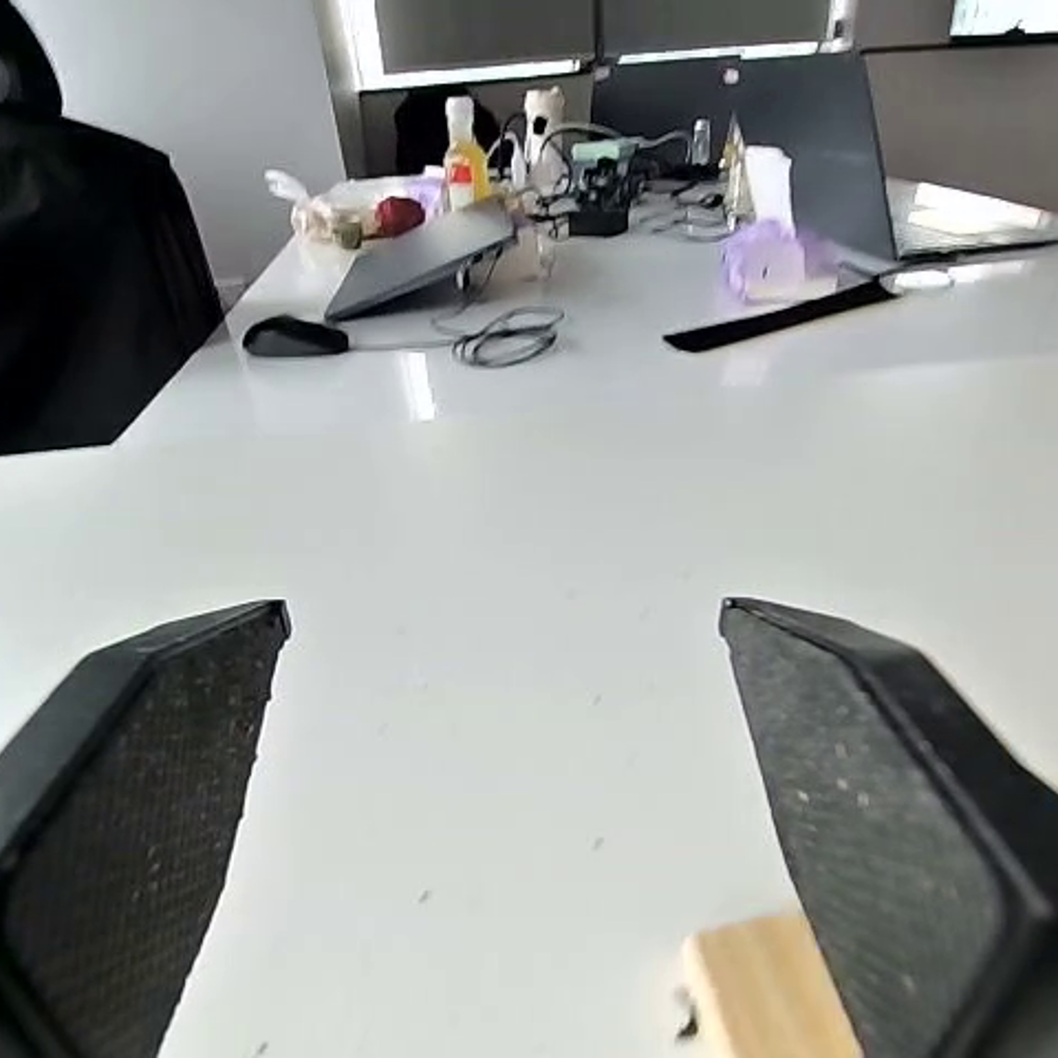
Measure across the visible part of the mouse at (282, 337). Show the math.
Actual size ~ 10.2 cm
Endpoints: (245, 337), (347, 337)
Size in the image = 347 - 245 = 102 px
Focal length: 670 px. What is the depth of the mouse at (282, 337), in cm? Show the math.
Distance = focal length * actual size / size in the image = 670 * 10.2 / 102 = 67.0 cm
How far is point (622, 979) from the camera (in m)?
0.192
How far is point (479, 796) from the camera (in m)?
0.244
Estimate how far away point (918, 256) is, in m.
0.796
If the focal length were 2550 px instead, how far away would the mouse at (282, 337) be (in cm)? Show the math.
Distance = focal length * actual size / size in the image = 2550 * 10.2 / 102 = 255.0 cm
